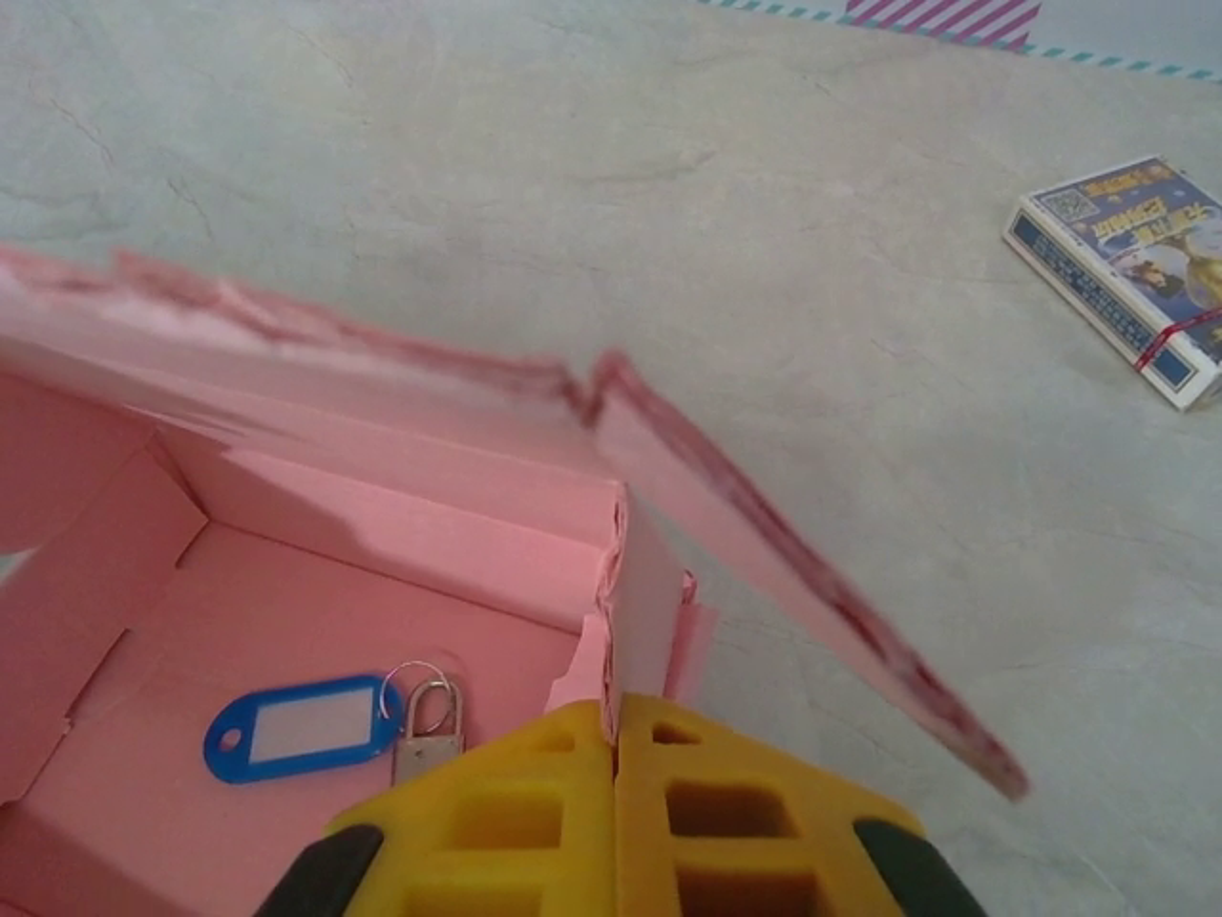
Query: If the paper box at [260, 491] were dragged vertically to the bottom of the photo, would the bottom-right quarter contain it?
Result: no
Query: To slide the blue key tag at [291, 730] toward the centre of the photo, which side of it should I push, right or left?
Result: left
